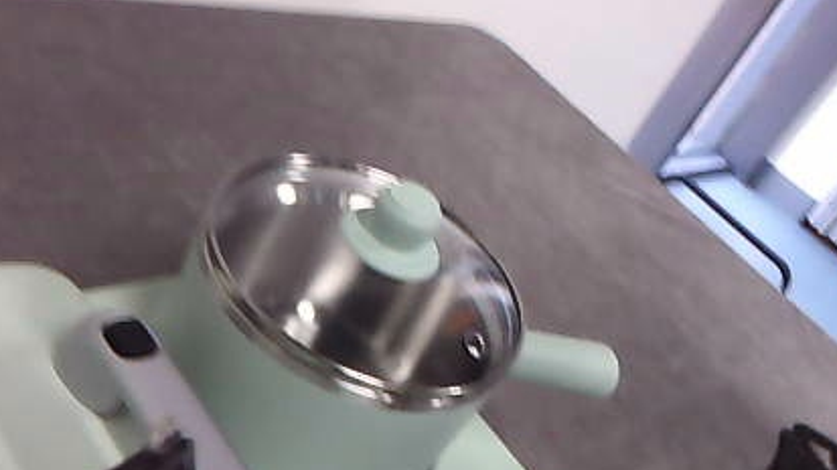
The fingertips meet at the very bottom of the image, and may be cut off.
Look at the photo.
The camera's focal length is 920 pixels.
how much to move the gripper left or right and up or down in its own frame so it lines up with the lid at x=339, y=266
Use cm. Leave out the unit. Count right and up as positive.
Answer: [-6, -8]
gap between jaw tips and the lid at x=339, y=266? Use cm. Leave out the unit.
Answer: 28
